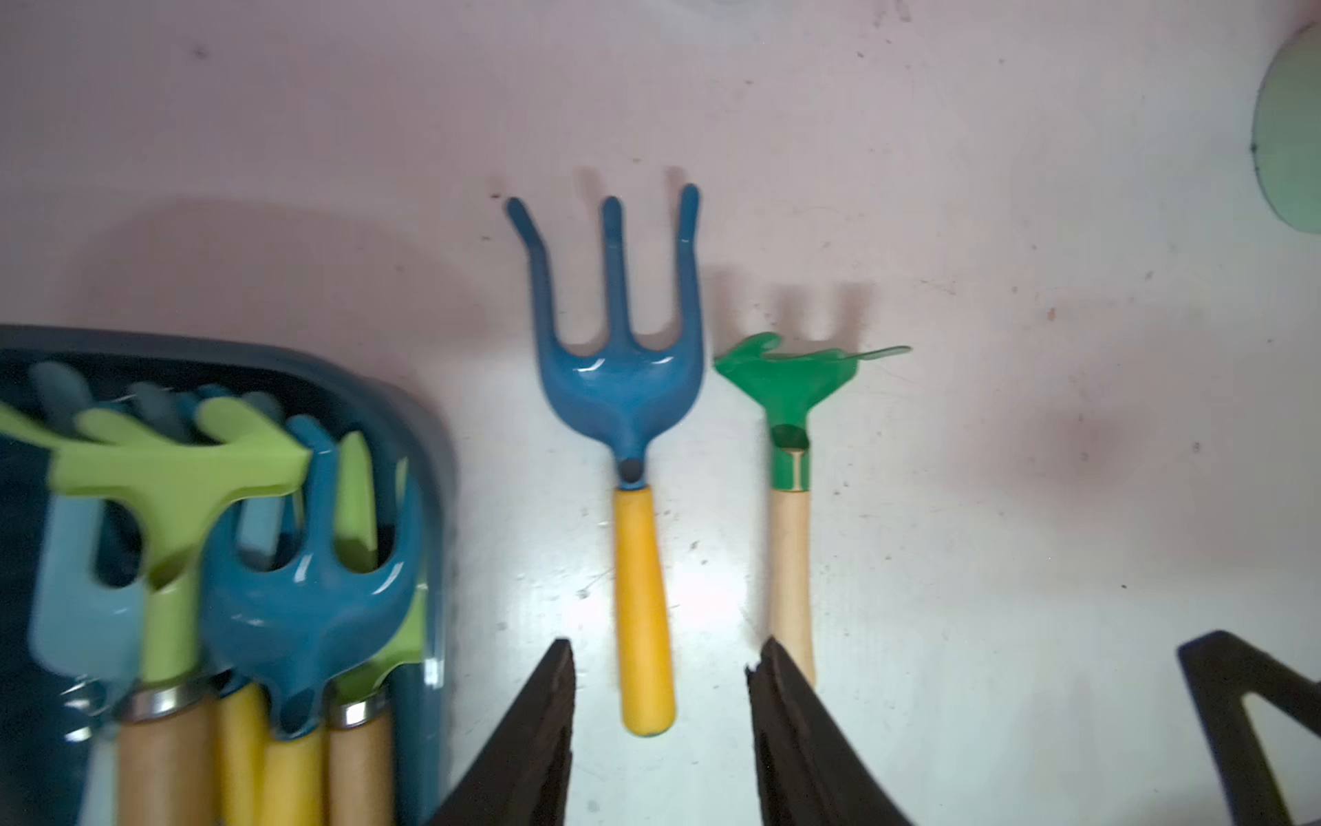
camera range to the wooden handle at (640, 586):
20 centimeters
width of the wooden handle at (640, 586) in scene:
2 centimeters
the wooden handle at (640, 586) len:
10 centimeters
